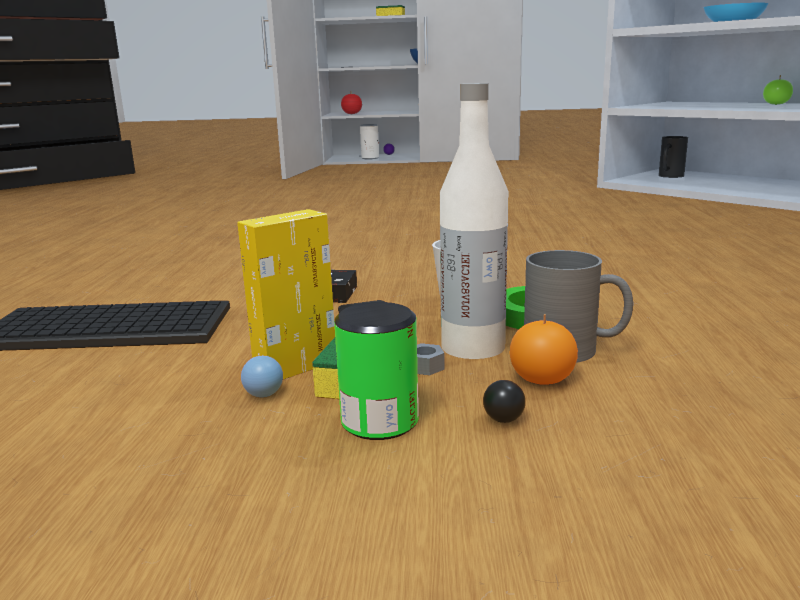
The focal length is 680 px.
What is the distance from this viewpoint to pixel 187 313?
2.986 ft

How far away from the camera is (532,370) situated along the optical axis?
687mm

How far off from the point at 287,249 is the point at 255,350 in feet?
0.394

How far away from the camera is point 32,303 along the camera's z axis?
1.027 metres

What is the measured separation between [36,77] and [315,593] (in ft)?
7.247

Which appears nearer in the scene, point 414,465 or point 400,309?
point 414,465

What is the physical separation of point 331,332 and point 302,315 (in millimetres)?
47

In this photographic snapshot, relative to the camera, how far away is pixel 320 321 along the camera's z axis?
2.485 ft

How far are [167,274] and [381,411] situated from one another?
0.684 m

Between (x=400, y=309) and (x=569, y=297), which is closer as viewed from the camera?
(x=400, y=309)

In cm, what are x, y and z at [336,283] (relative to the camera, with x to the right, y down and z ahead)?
(-9.2, -2.4, 98.1)

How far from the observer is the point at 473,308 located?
76.2 cm

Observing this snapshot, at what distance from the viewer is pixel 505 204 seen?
74.2 cm

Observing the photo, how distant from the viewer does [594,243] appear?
126.3 centimetres

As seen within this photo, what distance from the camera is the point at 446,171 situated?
7.204 ft

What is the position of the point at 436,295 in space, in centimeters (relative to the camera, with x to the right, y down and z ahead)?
(5.4, -0.7, 100.3)

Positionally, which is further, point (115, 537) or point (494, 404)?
point (494, 404)
